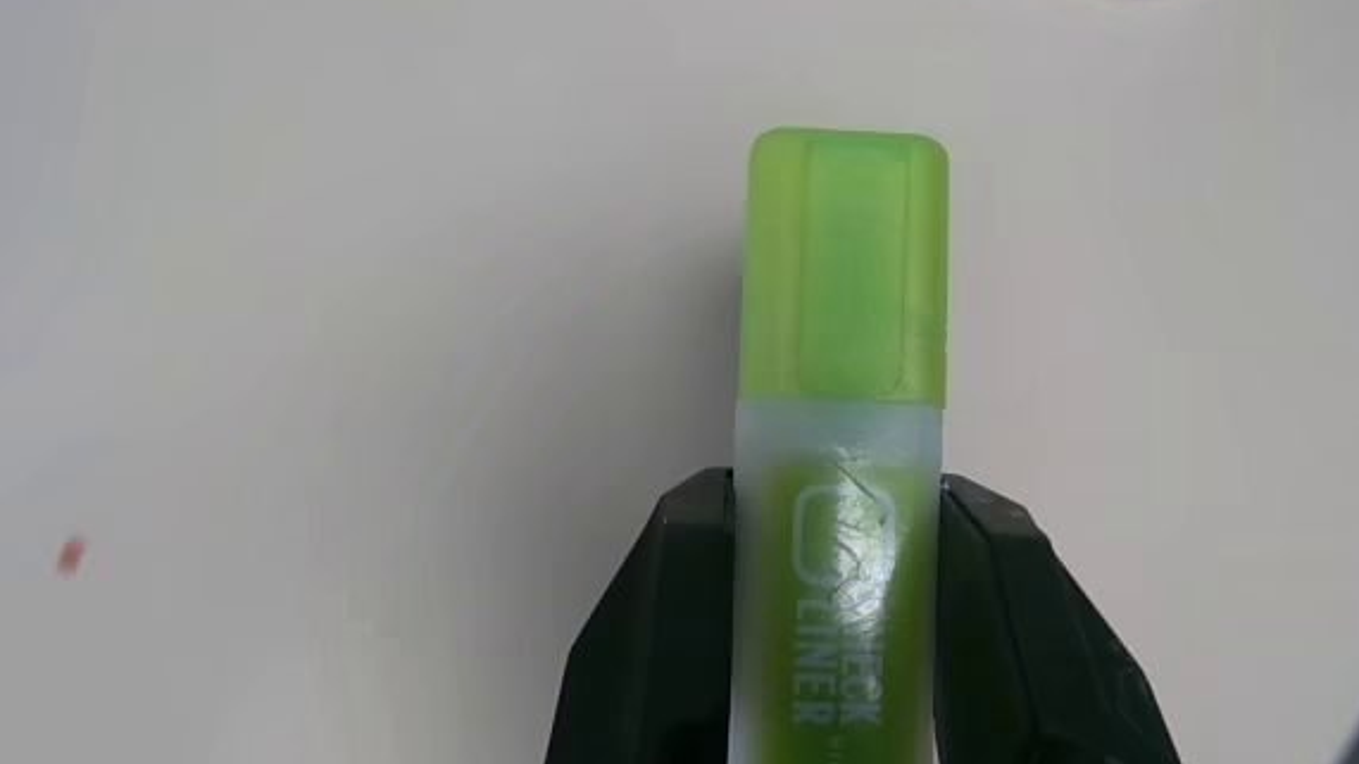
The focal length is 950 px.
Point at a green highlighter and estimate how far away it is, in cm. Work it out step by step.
Position in the image: (841, 443)
Endpoints: (737, 500), (939, 505)
Apparent size = sqrt((939 - 737)**2 + (505 - 500)**2) = 202 px
True size ~ 2.3 cm
Distance = focal length * true size / apparent size = 950 * 2.3 / 202 = 10.8 cm
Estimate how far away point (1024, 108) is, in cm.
17.5
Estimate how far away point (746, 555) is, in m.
0.108
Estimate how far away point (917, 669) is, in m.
0.107
